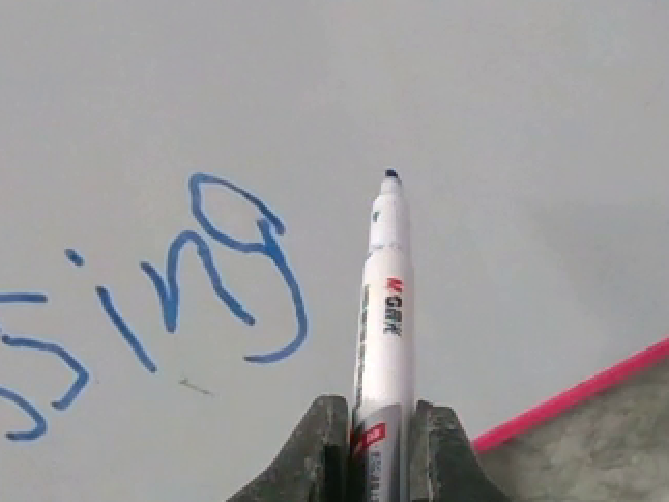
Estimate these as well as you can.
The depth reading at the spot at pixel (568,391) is 11.6 inches.
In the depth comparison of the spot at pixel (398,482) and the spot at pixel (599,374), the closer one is the spot at pixel (398,482).
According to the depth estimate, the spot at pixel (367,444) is 5.2 inches from the camera.
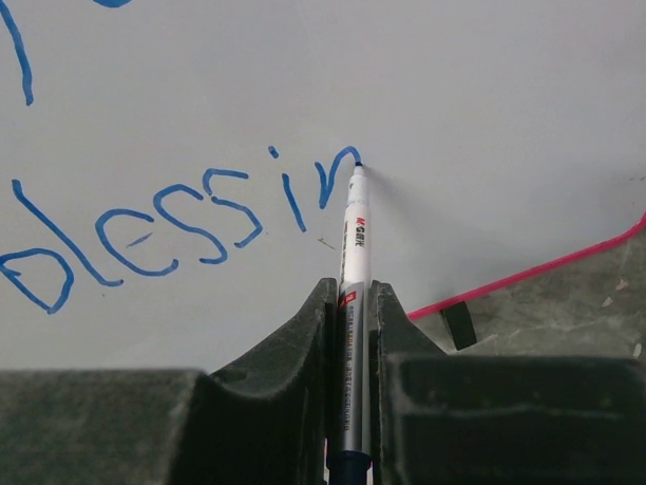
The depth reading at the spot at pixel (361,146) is 7.1 inches.
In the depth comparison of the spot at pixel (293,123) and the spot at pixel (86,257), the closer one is the spot at pixel (293,123).
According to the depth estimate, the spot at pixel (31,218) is 7.6 inches from the camera.
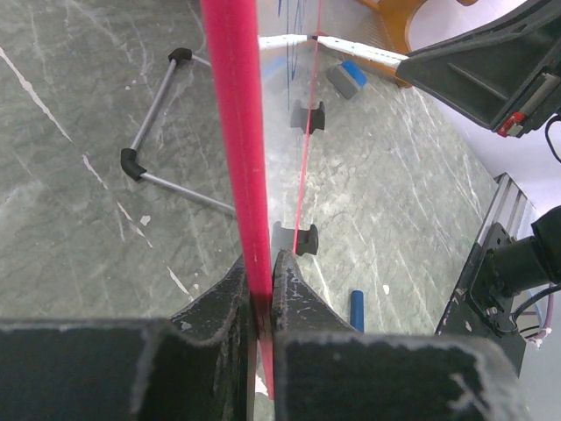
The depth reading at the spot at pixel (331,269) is 13.8 inches.
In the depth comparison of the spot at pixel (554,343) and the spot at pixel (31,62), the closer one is the spot at pixel (31,62).
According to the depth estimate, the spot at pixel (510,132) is 10.3 inches from the camera.
